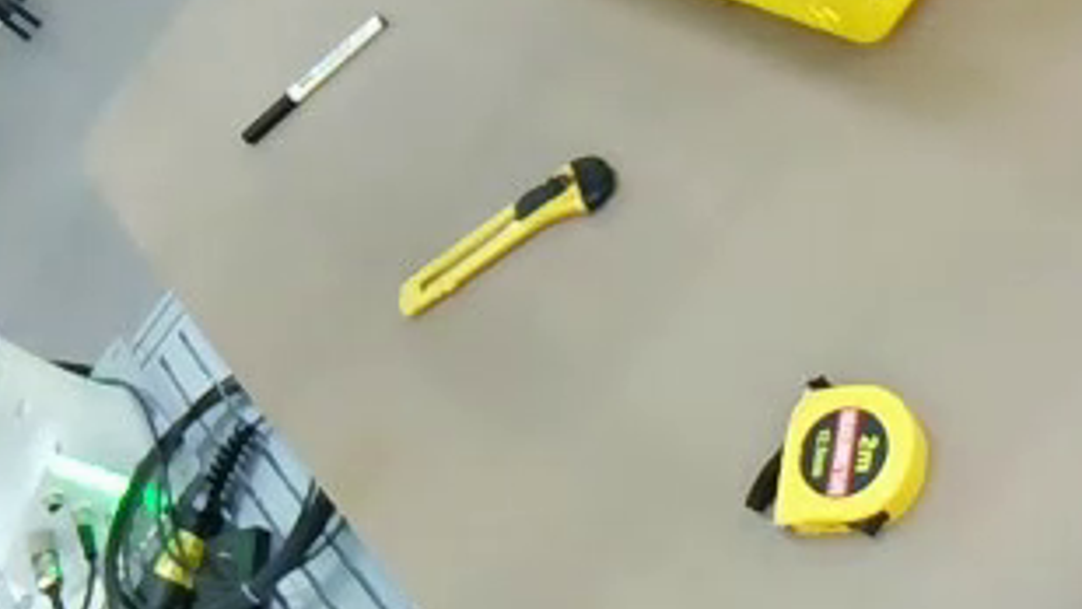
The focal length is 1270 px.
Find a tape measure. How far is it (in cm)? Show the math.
Position in the image: (845, 470)
Opposite edges: (812, 534), (889, 389)
Apparent span = sqrt((889 - 812)^2 + (534 - 389)^2) = 164 px
Actual span: about 6.6 cm
Distance from the camera = focal length * actual span / apparent span = 1270 * 6.6 / 164 = 51.1 cm
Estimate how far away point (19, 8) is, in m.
3.916
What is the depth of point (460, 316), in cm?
68.7
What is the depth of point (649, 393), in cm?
59.7
